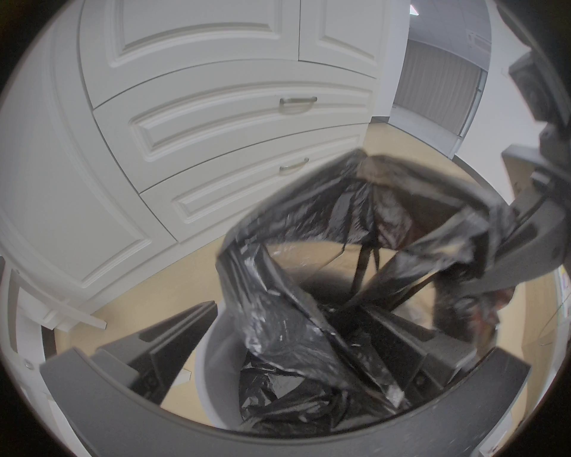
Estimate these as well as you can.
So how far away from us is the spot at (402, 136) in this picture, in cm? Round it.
Approximately 127 cm.
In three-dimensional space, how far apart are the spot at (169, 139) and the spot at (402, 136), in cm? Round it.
202 cm
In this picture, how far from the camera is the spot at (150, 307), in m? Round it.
About 0.33 m from the camera.
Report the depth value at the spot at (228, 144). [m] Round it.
The depth is 0.30 m.
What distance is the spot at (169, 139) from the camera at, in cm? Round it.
About 22 cm from the camera.
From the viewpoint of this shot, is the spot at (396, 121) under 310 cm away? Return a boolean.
true
